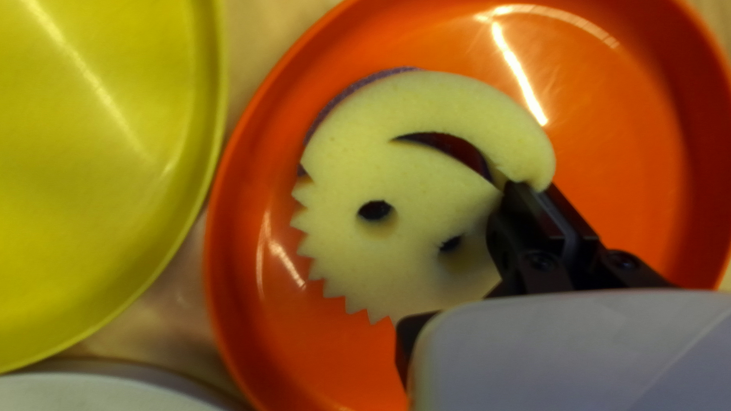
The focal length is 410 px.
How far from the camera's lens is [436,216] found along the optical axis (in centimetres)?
15.3

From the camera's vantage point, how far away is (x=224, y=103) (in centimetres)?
14.6

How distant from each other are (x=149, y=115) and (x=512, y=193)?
14.3 cm

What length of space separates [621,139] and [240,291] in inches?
7.68

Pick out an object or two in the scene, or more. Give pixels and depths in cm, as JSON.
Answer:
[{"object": "red plate", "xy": [609, 152], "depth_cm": 19.9}, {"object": "smiley sponge", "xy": [411, 168], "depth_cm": 14.4}]

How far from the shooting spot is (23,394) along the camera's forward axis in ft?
0.627

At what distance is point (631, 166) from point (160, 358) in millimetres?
252

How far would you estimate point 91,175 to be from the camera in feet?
0.540

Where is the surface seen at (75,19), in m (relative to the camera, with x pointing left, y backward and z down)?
(0.105, -0.147, -0.071)

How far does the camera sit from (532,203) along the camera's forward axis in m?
0.133

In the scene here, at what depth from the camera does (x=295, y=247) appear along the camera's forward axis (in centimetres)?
18.9

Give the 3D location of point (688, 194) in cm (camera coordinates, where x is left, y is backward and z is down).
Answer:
(-16.4, -20.6, -1.1)

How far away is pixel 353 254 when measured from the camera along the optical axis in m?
0.162

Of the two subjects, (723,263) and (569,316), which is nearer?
(569,316)

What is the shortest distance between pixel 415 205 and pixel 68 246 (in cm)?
14.7

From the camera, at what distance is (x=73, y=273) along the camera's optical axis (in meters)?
0.175

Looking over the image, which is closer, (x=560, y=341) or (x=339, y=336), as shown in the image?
(x=560, y=341)
